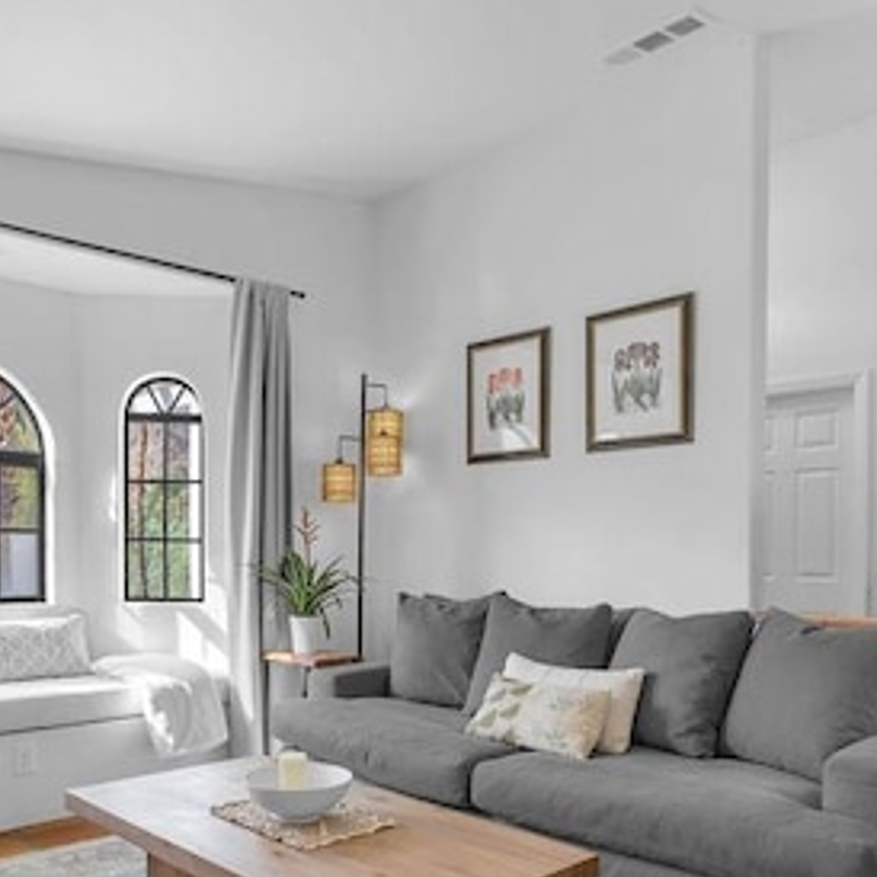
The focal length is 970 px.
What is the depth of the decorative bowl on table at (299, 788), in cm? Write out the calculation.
Edge pixels: (246, 785), (352, 785)
Actual size ≈ 26.3 cm
Size in pixels = 352 - 246 = 106 px
Distance from the camera = focal length · actual size / size in pixels = 970 · 26.3 / 106 = 240.7 cm
